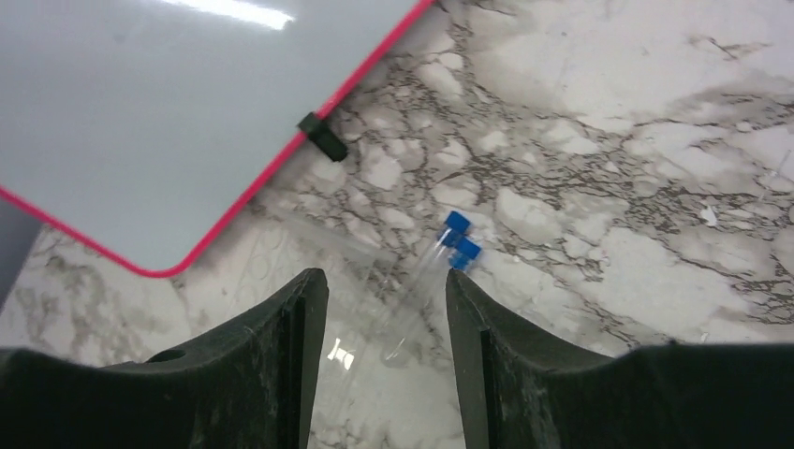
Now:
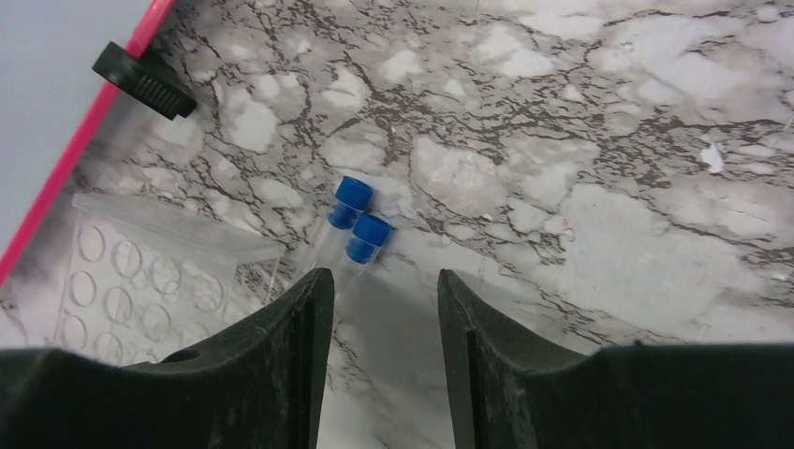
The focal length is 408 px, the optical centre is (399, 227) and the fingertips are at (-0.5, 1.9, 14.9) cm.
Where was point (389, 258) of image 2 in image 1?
[475, 269]
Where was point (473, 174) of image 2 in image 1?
[539, 215]
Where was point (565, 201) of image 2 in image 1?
[604, 238]
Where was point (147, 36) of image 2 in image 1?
[330, 108]
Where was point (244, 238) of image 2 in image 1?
[367, 247]
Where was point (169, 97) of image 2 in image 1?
[338, 147]
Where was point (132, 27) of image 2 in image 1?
[321, 103]
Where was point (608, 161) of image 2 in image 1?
[635, 213]
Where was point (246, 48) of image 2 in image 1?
[386, 121]
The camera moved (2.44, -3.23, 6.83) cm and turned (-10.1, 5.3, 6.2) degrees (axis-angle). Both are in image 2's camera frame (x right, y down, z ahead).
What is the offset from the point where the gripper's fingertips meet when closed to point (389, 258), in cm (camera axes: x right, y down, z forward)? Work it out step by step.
In image 1: (475, 269)
Lens distortion: small
Corrected for the turn = (475, 269) rotated by (10.1, -5.3, -6.2) degrees = (437, 191)
Disparity in y = 191 − 258 = -67 px
Pixels from centre = 191 − 227 = -36 px
Depth = (focal length × move down − pixels from centre × move ahead) / disparity = (408 × (-3.23) − (-36) × 6.83) / (-67) = (-1317.84 − (-245.88)) / (-67) = -1071.96 / (-67) = 16.0 cm
Right of the camera = (x − centre x) × depth / focal length = (389 − 399) × 16.0 / 408 = -0.4 cm
Down from the camera = (y − centre y) × depth / focal length = (258 − 227) × 16.0 / 408 = 1.2 cm
Offset = (right, down, depth) − fingertips = (-0.4, 1.2, 16.0) − (-0.5, 1.9, 14.9) = (0.1, -0.7, 1.1) cm
Would the fingertips close on that exact spot? maybe
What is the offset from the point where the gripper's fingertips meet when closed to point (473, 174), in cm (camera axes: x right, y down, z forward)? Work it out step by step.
In image 1: (539, 215)
Lens distortion: small
Corrected for the turn = (539, 215) rotated by (10.1, -5.3, -6.2) degrees = (495, 130)
Disparity in y = 130 − 174 = -44 px
Pixels from centre = 130 − 227 = -97 px
Depth = (focal length × move down − pixels from centre × move ahead) / disparity = (408 × (-3.23) − (-97) × 6.83) / (-44) = (-1317.84 − (-662.51)) / (-44) = -655.33 / (-44) = 14.9 cm
Right of the camera = (x − centre x) × depth / focal length = (473 − 399) × 14.9 / 408 = 2.7 cm
Down from the camera = (y − centre y) × depth / focal length = (174 − 227) × 14.9 / 408 = -1.9 cm
Offset = (right, down, depth) − fingertips = (2.7, -1.9, 14.9) − (-0.5, 1.9, 14.9) = (3.2, -3.8, 0.0) cm
Would the fingertips close on that exact spot? no
